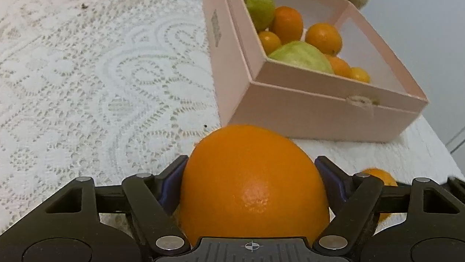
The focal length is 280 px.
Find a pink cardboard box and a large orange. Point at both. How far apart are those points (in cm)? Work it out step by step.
Pink cardboard box: at (309, 107), depth ≈ 19.2 cm
Large orange: at (254, 181), depth ≈ 10.6 cm
Gap in the image plane ≈ 4.8 cm
Depth gap = 19.2 - 10.6 = 8.6 cm
Distance = √(gap in the image plane² + depth gap²) = √(4.8² + 8.6²) = 9.8 cm
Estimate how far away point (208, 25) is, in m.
0.274
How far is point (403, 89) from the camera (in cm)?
27.0
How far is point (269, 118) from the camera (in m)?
0.193
